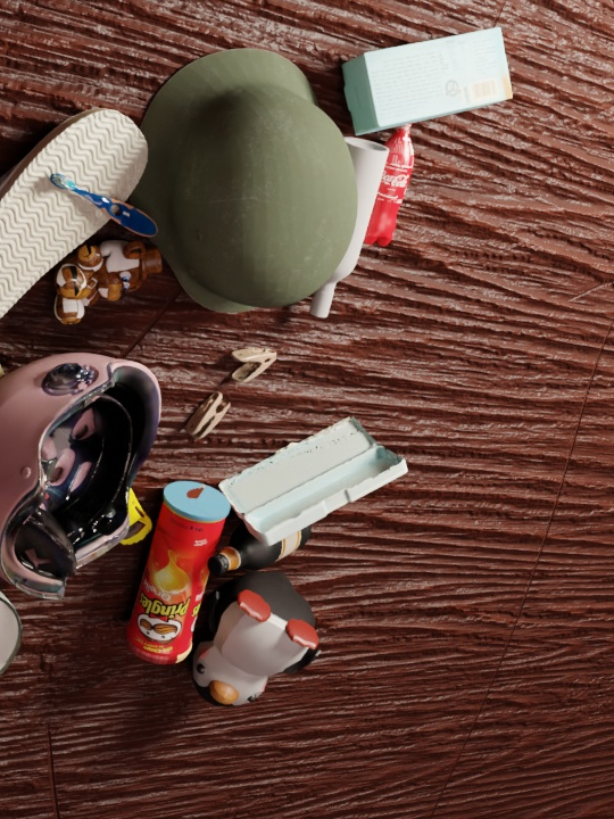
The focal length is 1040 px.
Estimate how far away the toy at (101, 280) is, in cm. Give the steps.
Edges: (54, 310), (159, 251)
Actual size ≈ 12.1 cm
Size in pixels = √((159 − 54)² + (310 − 251)²) = 120 px
Depth = focal length × actual size ÷ size in pixels = 1040 × 12.1 ÷ 120 = 104.9 cm
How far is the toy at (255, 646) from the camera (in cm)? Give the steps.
Edges: (192, 678), (307, 602)
Actual size ≈ 18.3 cm
Size in pixels = √((307 − 192)² + (678 − 602)²) = 138 px
Depth = focal length × actual size ÷ size in pixels = 1040 × 18.3 ÷ 138 = 137.9 cm
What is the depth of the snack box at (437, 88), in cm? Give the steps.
Edges: (345, 98), (508, 63)
Actual size ≈ 17.3 cm
Size in pixels = √((508 − 345)² + (98 − 63)²) = 167 px
Depth = focal length × actual size ÷ size in pixels = 1040 × 17.3 ÷ 167 = 107.7 cm
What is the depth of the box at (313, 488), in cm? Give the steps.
Edges: (240, 518), (378, 443)
Actual size ≈ 18.8 cm
Size in pixels = √((378 − 240)² + (518 − 443)²) = 157 px
Depth = focal length × actual size ÷ size in pixels = 1040 × 18.8 ÷ 157 = 124.5 cm
